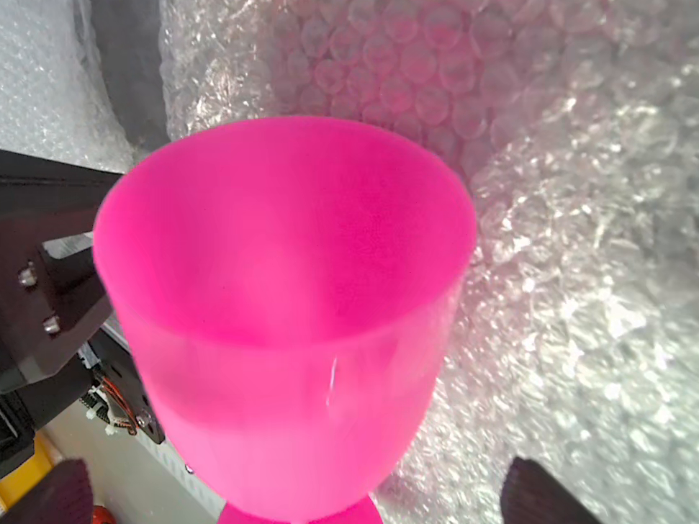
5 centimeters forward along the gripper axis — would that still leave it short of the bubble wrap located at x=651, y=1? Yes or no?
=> No
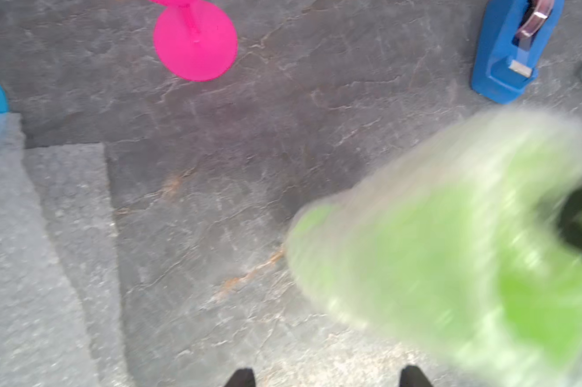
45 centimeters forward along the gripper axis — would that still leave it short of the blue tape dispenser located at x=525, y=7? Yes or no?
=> No
